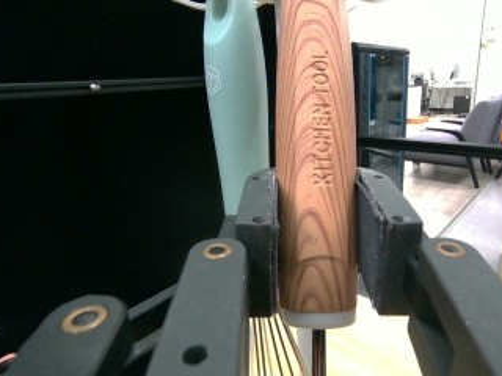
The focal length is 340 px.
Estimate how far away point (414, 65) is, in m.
4.223
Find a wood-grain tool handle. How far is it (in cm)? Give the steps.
Pixel: (316, 137)
Opposite edges: (276, 156), (355, 156)
Apparent size = 355 − 276 = 79 px
True size ≈ 2.3 cm
Depth = focal length × true size / apparent size = 340 × 2.3 / 79 = 9.9 cm
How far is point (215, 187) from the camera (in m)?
1.447
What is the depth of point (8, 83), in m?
0.839
